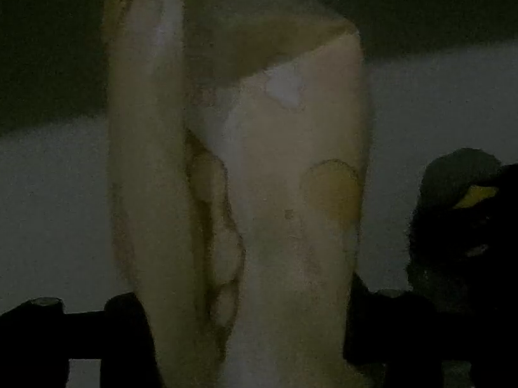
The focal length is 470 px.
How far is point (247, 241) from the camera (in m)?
0.101
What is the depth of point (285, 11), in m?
0.111
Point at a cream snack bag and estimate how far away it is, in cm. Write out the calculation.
Location: (239, 166)
Edge pixels: (108, 170), (367, 161)
Span in the image = √((367 − 108)² + (170 − 161)²) = 259 px
Real span ≈ 5.8 cm
Depth = focal length × real span / span in the image = 470 × 5.8 / 259 = 10.5 cm
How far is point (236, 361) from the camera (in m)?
0.097
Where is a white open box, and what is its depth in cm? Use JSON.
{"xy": [23, 217], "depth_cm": 15.4}
